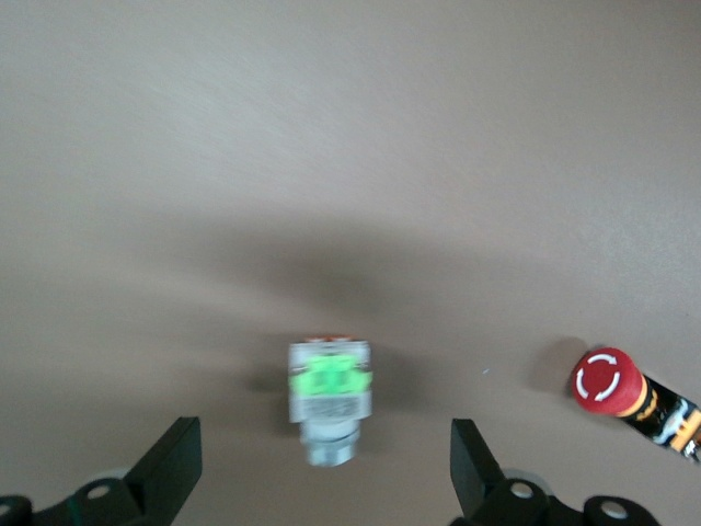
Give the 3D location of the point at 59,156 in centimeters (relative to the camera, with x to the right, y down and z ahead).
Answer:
(-14.1, -5.3, 20.1)

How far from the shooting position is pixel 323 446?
22.5 centimetres

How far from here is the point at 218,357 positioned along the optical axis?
0.228m

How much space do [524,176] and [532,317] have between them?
0.080m

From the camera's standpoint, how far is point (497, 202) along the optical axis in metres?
0.228

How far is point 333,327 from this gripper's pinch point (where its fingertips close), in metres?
0.074

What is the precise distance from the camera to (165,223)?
0.695 ft

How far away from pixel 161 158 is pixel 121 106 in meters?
0.029

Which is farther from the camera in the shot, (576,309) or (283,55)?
(576,309)

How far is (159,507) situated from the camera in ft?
0.387

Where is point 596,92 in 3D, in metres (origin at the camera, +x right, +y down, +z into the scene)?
(0.128, -0.093, 0.223)

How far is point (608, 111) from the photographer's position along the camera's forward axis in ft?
0.739

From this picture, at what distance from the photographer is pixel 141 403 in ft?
0.750

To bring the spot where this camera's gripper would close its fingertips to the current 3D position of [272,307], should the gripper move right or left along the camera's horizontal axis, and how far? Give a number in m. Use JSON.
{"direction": "left", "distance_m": 0.033}

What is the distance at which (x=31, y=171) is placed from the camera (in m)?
0.201

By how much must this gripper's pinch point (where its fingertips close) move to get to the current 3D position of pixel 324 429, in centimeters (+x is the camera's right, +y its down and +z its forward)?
(-0.5, 2.2, 5.7)

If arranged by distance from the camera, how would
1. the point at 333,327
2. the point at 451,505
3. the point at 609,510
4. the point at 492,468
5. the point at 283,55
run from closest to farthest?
the point at 609,510 → the point at 492,468 → the point at 283,55 → the point at 333,327 → the point at 451,505

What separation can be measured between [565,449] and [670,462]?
0.076 m

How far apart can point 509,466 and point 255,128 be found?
247 millimetres

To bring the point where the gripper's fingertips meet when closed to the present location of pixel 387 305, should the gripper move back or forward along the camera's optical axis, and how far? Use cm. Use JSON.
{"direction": "forward", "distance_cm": 6.8}

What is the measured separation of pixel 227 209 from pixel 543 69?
17.7cm

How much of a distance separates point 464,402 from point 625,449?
0.117m

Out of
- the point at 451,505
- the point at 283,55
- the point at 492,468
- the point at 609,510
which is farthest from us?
the point at 451,505

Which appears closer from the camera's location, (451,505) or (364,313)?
(364,313)

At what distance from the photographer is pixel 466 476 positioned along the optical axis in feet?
0.423

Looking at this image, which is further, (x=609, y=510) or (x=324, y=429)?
(x=324, y=429)

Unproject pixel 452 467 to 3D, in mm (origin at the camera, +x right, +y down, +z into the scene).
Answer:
(34, 69, 146)
